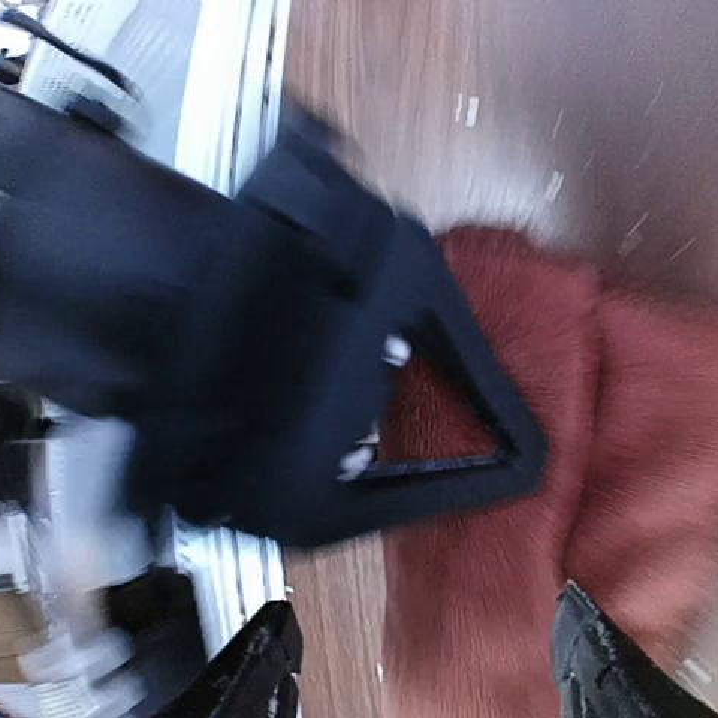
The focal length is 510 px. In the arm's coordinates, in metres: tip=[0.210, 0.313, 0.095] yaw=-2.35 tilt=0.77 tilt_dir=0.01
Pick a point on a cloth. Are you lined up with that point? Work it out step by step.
Cloth: at (645, 388)
Going straight down, the gripper lands at: (558, 541)
Error right in the image ≈ 0.028 m
Error up in the image ≈ 0.049 m
Image right, in the arm's axes = (cos(yaw), sin(yaw)) = (cos(-2.35), sin(-2.35)) = (-0.703, -0.711)
Image up, in the arm's axes = (-sin(yaw), cos(yaw)) = (0.711, -0.703)
Move = error right * image right + error up * image up = 0.028 * (-0.703, -0.711) + 0.049 * (0.711, -0.703) = (0.015, -0.054) m
New position = tip + move = (0.210, 0.313) + (0.015, -0.054) = (0.225, 0.259) m
Distance to move = sqrt(0.015^2 + (-0.054)^2) = 0.056 m
Lined up (within 0.02 m)? 0.056 >= 0.02, so no
